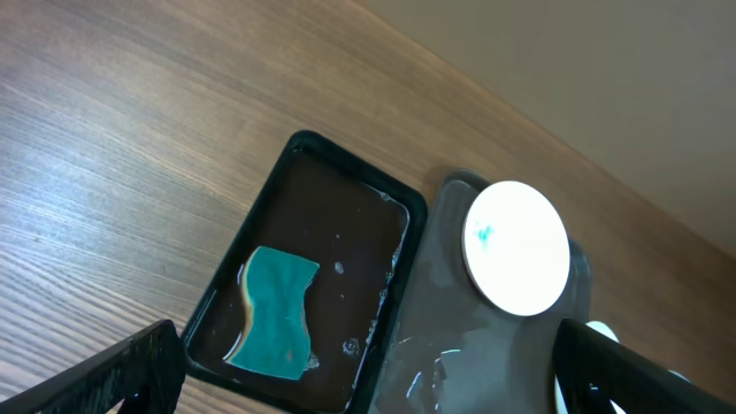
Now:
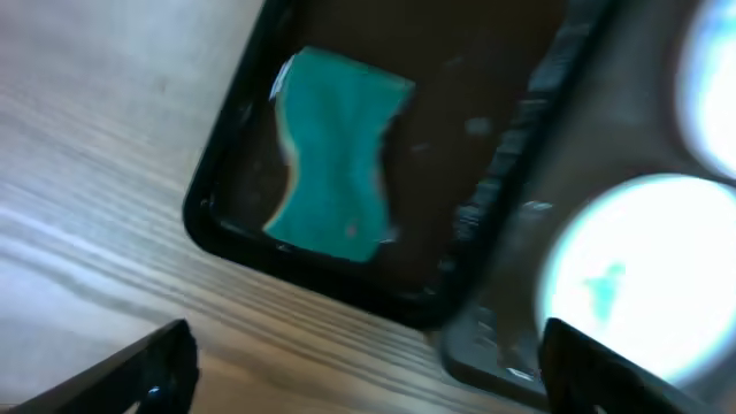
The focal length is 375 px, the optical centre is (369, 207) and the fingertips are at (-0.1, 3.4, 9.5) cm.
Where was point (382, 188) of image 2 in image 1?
[306, 328]
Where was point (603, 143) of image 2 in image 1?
[435, 295]
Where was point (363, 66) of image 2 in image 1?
[294, 254]
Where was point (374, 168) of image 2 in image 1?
[303, 313]
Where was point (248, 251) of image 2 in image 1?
[212, 378]
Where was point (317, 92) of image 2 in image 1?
[269, 268]
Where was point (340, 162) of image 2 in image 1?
[281, 310]
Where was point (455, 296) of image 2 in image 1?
[363, 402]
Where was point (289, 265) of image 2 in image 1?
[241, 388]
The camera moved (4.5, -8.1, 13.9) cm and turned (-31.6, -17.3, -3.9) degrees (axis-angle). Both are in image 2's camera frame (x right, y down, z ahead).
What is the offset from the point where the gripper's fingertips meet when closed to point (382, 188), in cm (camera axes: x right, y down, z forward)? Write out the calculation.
Same point in image 1: (306, 328)
Lens distortion: small
Corrected for the turn = (306, 328) rotated by (31.6, 17.3, 3.9) degrees = (422, 113)
Shift in y = 113 - 188 = -75 px
Pixels from centre = 113 - 207 = -94 px
Depth = (focal length * move down - pixels from centre * move ahead) / shift = (375 * (-8.1) - (-94) * 13.9) / (-75) = (-3037.5 - (-1306.6)) / (-75) = -1730.9 / (-75) = 23.1 cm
Right of the camera = (x - centre x) * depth / focal length = (382 - 369) * 23.1 / 375 = 0.8 cm
Down from the camera = (y - centre y) * depth / focal length = (188 - 207) * 23.1 / 375 = -1.2 cm
From the fingertips = (right, down, depth) - fingertips = (0.8, -1.2, 23.1) - (-0.1, 3.4, 9.5) = (0.9, -4.6, 13.6) cm
Is that point where the fingertips would close? no
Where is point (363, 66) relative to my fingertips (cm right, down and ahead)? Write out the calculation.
Same point in image 1: (294, 254)
Lens distortion: small
Corrected for the turn = (294, 254) rotated by (31.6, 17.3, 3.9) degrees = (414, 34)
Shift in x = 414 - 363 = 51 px
Pixels from centre = 414 - 369 = 45 px
Depth = (focal length * move right - pixels from centre * move ahead) / shift = (375 * 4.5 - 45 * 13.9) / 51 = (1687.5 - 625.5) / 51 = 1062 / 51 = 20.8 cm
Right of the camera = (x - centre x) * depth / focal length = (363 - 369) * 20.8 / 375 = -0.3 cm
Down from the camera = (y - centre y) * depth / focal length = (66 - 207) * 20.8 / 375 = -7.8 cm
From the fingertips = (right, down, depth) - fingertips = (-0.3, -7.8, 20.8) - (-0.1, 3.4, 9.5) = (-0.2, -11.2, 11.3) cm
Is that point where the fingertips would close? no
